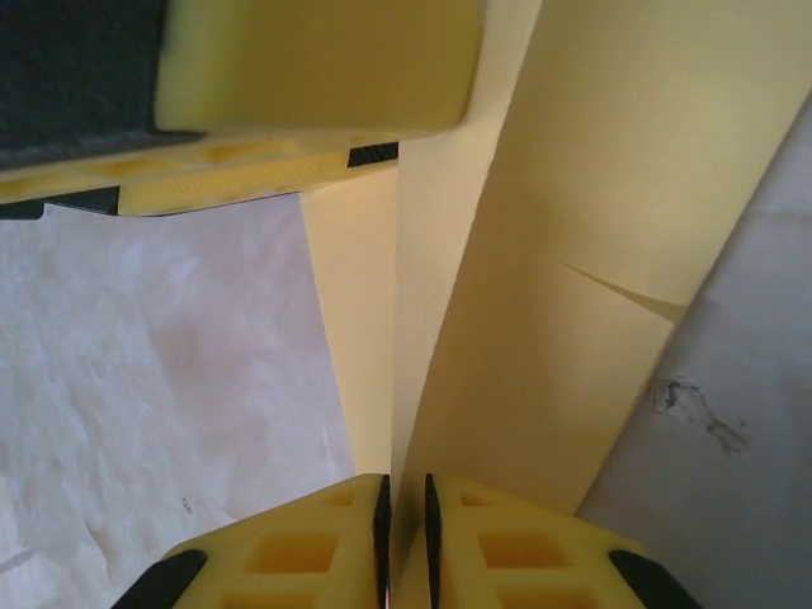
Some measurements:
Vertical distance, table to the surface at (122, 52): 68 millimeters
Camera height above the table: 86 millimeters
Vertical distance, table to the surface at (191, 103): 65 millimeters
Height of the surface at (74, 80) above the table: 70 millimeters
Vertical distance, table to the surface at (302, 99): 55 millimeters
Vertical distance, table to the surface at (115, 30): 68 millimeters
